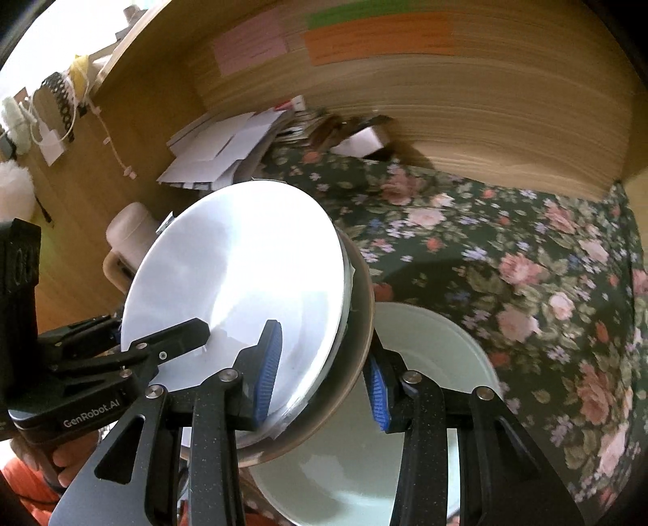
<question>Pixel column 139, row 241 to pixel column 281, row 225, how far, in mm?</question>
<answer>279 mm.</answer>
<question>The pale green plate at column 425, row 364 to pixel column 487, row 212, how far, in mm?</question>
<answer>243 mm.</answer>
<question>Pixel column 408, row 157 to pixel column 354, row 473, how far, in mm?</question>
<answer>413 mm.</answer>
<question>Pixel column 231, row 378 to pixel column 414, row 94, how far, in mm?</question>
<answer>378 mm.</answer>
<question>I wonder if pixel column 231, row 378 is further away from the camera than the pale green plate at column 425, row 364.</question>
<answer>No.</answer>
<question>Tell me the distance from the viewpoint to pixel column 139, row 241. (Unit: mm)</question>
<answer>292 mm.</answer>
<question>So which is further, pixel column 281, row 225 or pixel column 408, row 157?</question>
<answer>Pixel column 408, row 157.</answer>
